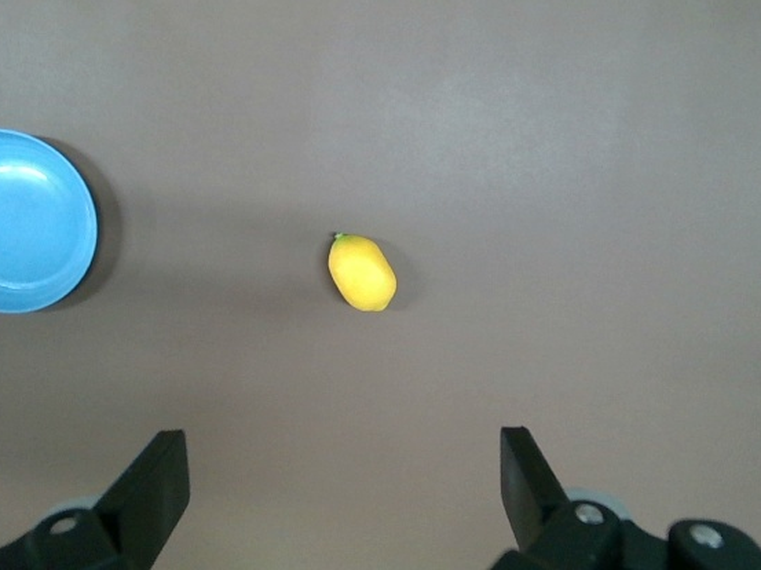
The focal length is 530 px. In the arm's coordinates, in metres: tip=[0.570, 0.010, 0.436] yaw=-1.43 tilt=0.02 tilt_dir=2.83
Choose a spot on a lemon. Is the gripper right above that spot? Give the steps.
Lemon: at (363, 274)
Going straight down, the gripper lands at: (368, 251)
Gap right in the picture ≈ -0.005 m
Gap up in the picture ≈ -0.022 m
Picture right, in the arm's axes = (cos(yaw), sin(yaw)) = (cos(-1.43), sin(-1.43)) = (0.140, -0.990)
Picture up, in the arm's axes = (-sin(yaw), cos(yaw)) = (0.990, 0.140)
Move = gap right × picture right + gap up × picture up = -0.005 × (0.140, -0.990) + (-0.022) × (0.990, 0.140) = (-0.022, 0.002) m
New position = tip + move = (0.570, 0.010) + (-0.022, 0.002) = (0.548, 0.012) m
Distance to move = √((-0.022)² + 0.002²) = 0.022 m
Lined up (within 0.02 m)? 0.022 ≥ 0.02, so no
